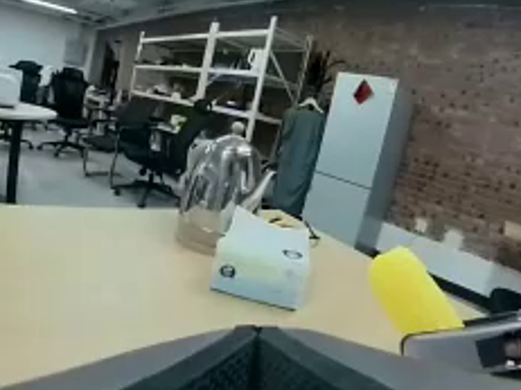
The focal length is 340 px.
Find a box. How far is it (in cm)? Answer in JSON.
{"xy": [262, 262], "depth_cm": 45.5}
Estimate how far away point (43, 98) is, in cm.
409.8
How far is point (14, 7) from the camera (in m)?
4.480
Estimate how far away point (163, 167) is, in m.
3.098
